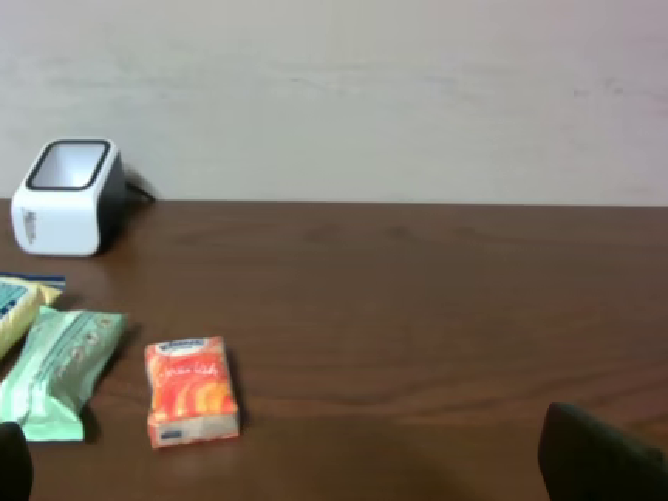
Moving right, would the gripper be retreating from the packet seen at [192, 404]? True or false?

true

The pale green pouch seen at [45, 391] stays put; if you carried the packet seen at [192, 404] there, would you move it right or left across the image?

left

